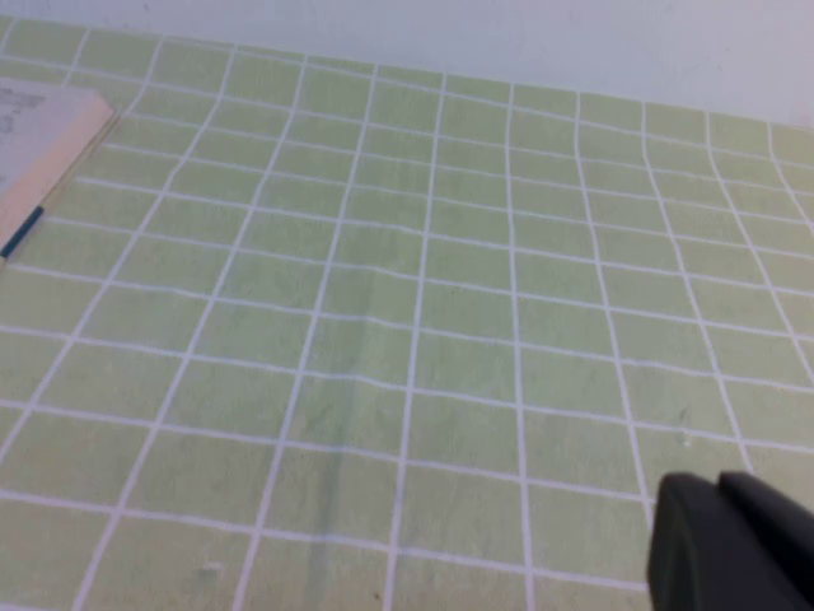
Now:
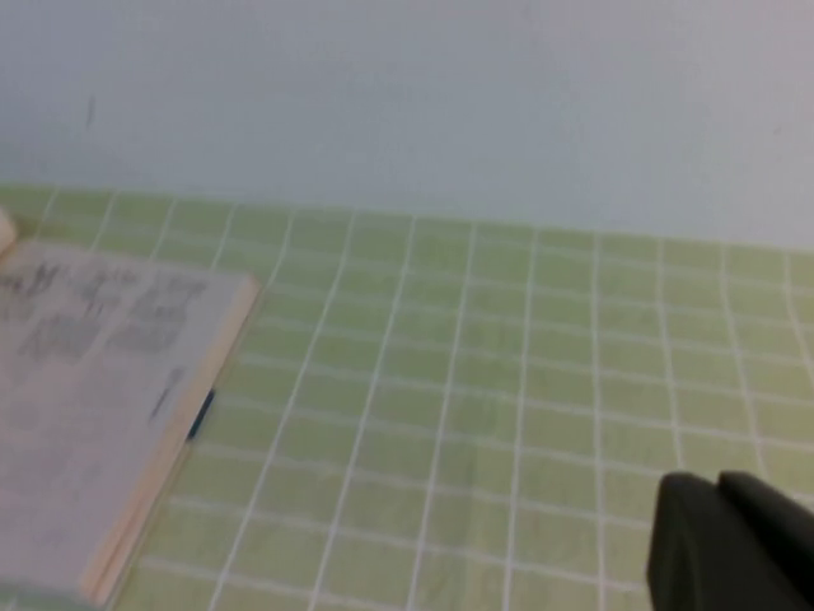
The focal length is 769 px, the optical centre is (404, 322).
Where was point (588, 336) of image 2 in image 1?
[502, 182]
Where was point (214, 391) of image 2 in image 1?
[42, 209]
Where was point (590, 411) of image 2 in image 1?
[503, 250]
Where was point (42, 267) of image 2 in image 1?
out of view
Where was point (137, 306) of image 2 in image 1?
out of view
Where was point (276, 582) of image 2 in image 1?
[104, 408]
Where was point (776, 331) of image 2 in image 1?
[704, 187]
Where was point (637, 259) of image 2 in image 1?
[557, 114]
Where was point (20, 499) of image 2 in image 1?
out of view
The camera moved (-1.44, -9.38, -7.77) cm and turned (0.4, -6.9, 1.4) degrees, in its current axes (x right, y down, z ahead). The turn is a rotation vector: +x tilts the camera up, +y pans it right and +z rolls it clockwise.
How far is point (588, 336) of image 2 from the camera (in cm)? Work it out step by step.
Same point in image 1: (502, 182)
Lens distortion: small
Without the rotation = (502, 182) rotated by (-0.4, 6.9, -1.4) degrees = (594, 181)
Parallax in y = 181 − 336 = -155 px
Pixels from centre = 181 − 322 = -141 px
Depth = (focal length × move down − pixels from centre × move ahead) ÷ parallax = (769 × (-9.38) − (-141) × (-7.77)) ÷ (-155) = (-7213.22 − 1095.57) ÷ (-155) = -8308.79 ÷ (-155) = 53.6 cm
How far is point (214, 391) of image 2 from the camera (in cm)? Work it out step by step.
Same point in image 1: (42, 209)
Lens distortion: small
Without the rotation = (42, 209) rotated by (-0.4, 6.9, -1.4) degrees = (147, 227)
Parallax in y = 227 − 391 = -164 px
Pixels from centre = 227 − 322 = -95 px
Depth = (focal length × move down − pixels from centre × move ahead) ÷ parallax = (769 × (-9.38) − (-95) × (-7.77)) ÷ (-164) = (-7213.22 − 738.15) ÷ (-164) = -7951.37 ÷ (-164) = 48.5 cm
